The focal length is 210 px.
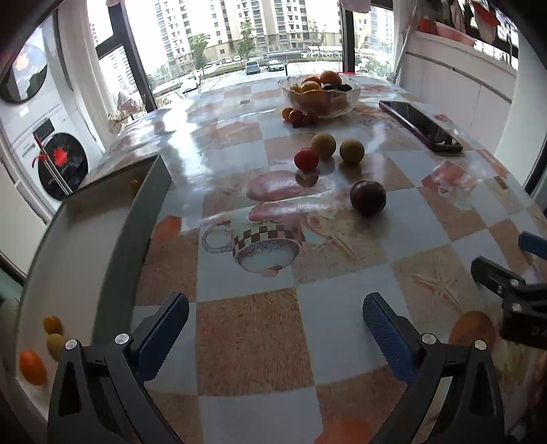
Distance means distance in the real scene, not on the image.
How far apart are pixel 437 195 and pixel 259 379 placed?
0.207 meters

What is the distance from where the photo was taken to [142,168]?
19.4 centimetres

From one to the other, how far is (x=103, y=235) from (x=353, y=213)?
24.8 centimetres

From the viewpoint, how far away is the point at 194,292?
0.129m

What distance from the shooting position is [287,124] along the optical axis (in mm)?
259

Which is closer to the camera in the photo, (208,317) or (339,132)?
(208,317)

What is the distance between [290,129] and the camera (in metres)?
0.249

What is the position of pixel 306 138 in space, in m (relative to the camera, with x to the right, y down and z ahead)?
(0.037, -0.113, 0.230)

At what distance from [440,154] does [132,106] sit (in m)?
1.718

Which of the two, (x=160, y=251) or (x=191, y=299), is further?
(x=160, y=251)

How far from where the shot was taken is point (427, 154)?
0.636 ft

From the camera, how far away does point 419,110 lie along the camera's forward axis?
26.1 cm

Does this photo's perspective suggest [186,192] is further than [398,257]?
Yes

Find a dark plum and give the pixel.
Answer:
(368, 197)

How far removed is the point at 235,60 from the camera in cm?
202.0

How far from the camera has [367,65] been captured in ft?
4.606

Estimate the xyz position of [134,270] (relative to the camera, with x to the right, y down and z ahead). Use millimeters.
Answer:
(-108, 28, 134)

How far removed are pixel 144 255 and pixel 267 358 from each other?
128mm
